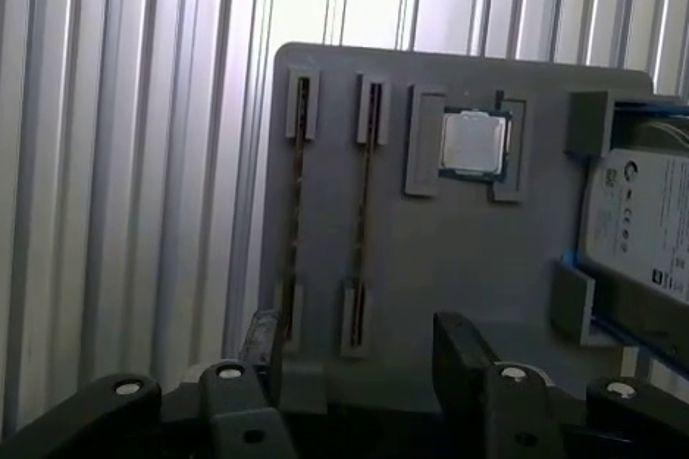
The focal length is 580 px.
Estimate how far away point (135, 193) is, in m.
0.312
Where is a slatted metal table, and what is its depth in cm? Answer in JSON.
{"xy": [65, 83], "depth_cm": 30.8}
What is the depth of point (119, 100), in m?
0.309
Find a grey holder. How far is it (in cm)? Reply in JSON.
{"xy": [462, 246], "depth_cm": 31.4}
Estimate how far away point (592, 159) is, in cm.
30.1
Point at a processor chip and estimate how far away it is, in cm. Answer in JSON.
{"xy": [475, 143], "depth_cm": 30.2}
